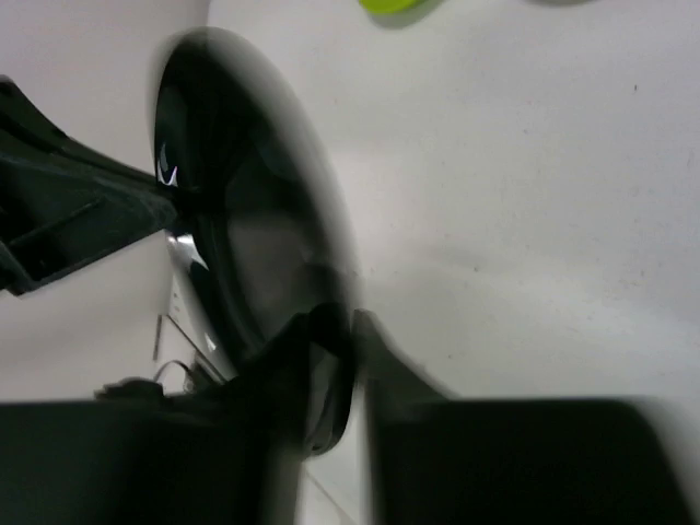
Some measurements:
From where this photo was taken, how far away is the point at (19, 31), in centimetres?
approx. 65 cm
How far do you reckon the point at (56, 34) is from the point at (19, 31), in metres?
approx. 0.05 m
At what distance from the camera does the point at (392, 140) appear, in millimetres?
approx. 355 mm
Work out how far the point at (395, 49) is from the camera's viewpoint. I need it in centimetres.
approx. 36 cm
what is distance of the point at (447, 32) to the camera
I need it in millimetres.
approx. 313 mm
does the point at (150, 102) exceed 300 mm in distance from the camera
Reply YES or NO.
YES
